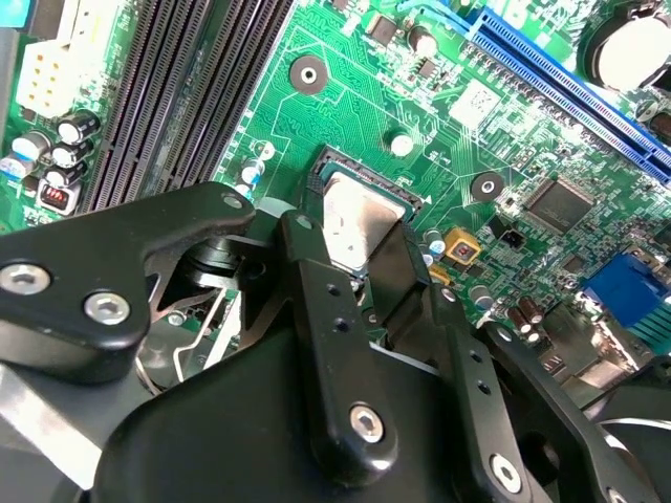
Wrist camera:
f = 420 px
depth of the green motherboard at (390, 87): 5.2 inches
